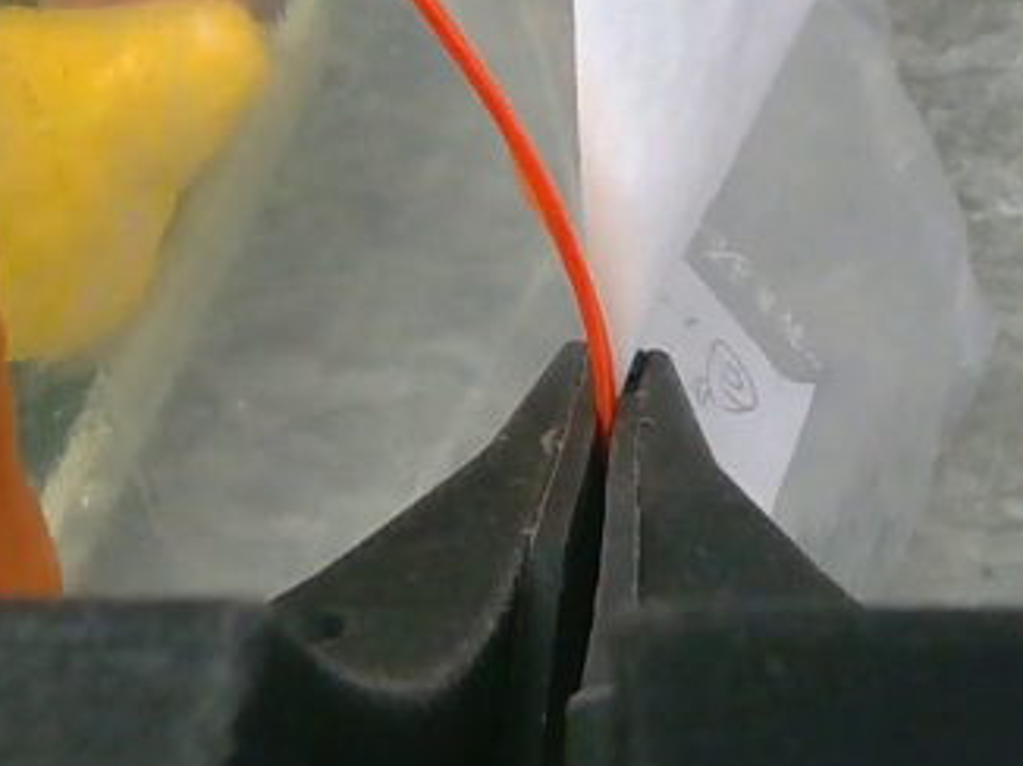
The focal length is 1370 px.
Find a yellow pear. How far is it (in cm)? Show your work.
Position in the image: (108, 86)
Endpoints: (113, 6), (123, 323)
Size in the image = sqrt((123 - 113)^2 + (323 - 6)^2) = 317 px
Actual size: about 6.2 cm
Depth = focal length * actual size / size in the image = 1370 * 6.2 / 317 = 26.8 cm
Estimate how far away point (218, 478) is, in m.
0.349
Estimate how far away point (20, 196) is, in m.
0.247
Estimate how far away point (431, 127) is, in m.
0.382
